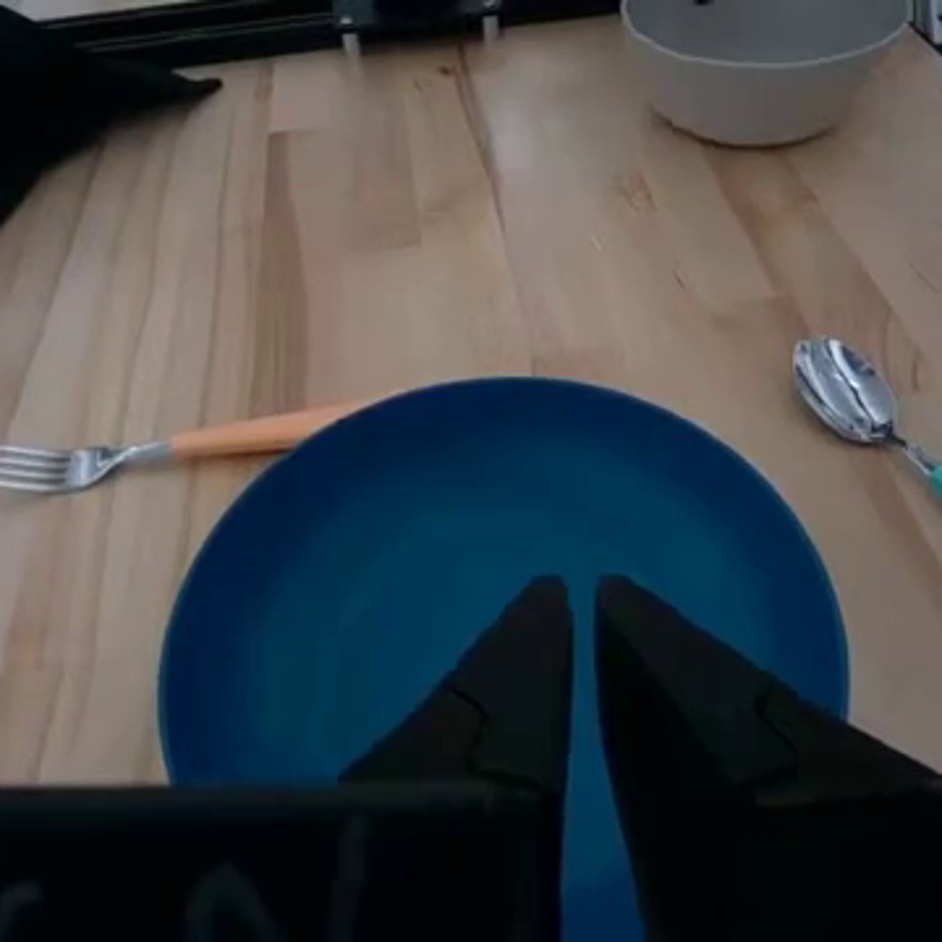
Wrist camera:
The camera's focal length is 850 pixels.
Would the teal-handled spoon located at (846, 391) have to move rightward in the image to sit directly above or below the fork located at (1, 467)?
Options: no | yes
no
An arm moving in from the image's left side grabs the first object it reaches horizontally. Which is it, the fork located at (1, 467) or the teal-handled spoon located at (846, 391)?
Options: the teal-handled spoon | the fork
the fork
